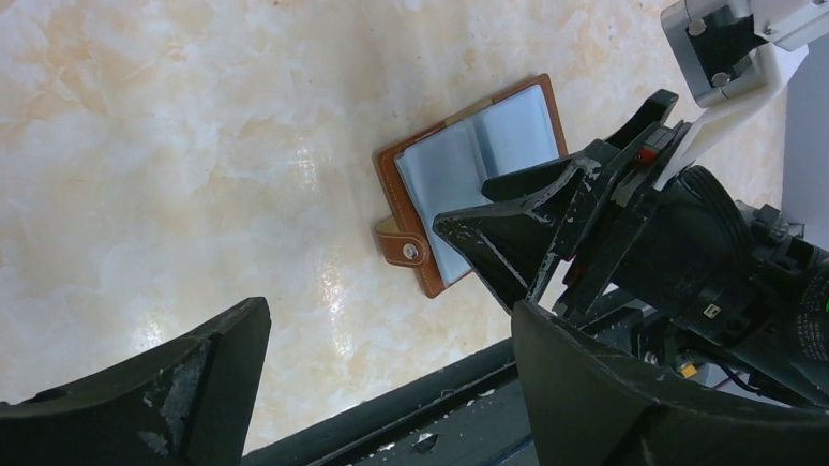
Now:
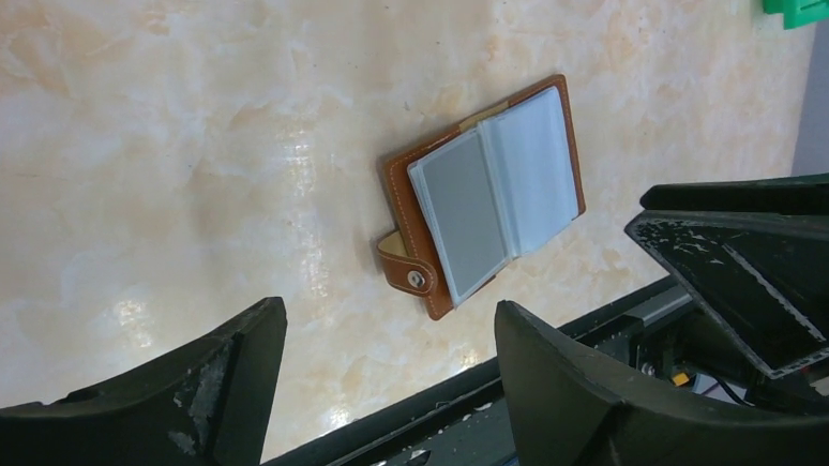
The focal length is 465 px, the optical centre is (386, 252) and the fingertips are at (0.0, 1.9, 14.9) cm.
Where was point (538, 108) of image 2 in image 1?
[521, 105]
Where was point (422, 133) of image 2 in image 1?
[410, 134]
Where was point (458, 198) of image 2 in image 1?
[447, 187]
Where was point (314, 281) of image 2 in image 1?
[318, 270]
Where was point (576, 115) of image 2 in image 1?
[560, 110]
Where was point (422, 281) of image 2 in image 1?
[416, 253]
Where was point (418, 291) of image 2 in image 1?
[412, 263]
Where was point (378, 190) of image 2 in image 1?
[373, 185]
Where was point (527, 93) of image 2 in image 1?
[510, 91]
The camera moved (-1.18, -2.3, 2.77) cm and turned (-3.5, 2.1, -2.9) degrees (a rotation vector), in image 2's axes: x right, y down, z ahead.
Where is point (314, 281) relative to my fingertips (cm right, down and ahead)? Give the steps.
In image 1: (318, 270)
Lens distortion: small
Corrected for the turn = (318, 270) rotated by (3.5, -2.1, 2.9) degrees = (300, 238)
Shift in y = 238 - 281 = -43 px
Pixels from centre = 238 - 252 = -14 px
Depth = (focal length · move down - pixels from centre · move ahead) / shift = (465 · (-2.3) - (-14) · 2.77) / (-43) = (-1069.5 - (-38.78)) / (-43) = -1030.72 / (-43) = 24.0 cm
Right of the camera = (x - centre x) · depth / focal length = (314 - 386) · 24.0 / 465 = -3.7 cm
Down from the camera = (y - centre y) · depth / focal length = (281 - 252) · 24.0 / 465 = 1.5 cm
From the fingertips = (right, down, depth) - fingertips = (-3.7, 1.5, 24.0) - (0.0, 1.9, 14.9) = (-3.7, -0.4, 9.1) cm
Is that point where the fingertips would close? no
